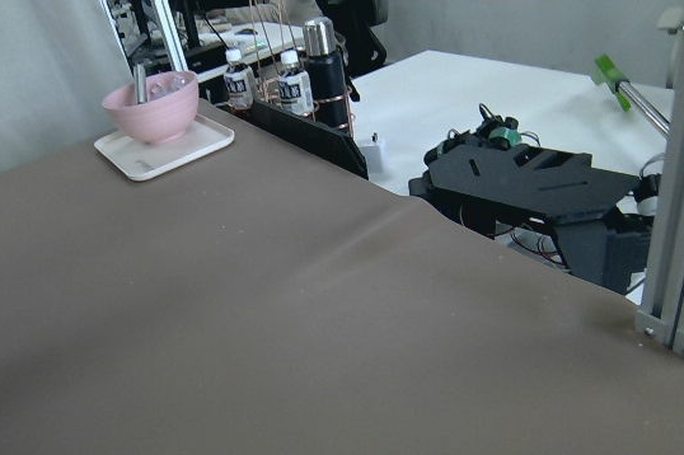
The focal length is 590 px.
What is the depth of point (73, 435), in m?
0.57
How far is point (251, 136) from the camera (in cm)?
111.9
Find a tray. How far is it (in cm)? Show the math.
Position in the image: (143, 162)
Edge pixels: (109, 160), (232, 135)
Size in the image = sqrt((232 - 109)^2 + (160 - 135)^2) = 126 px
Real size ≈ 25.4 cm
Distance from the camera = focal length * real size / size in the image = 590 * 25.4 / 126 = 118.9 cm
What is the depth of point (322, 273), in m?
0.70
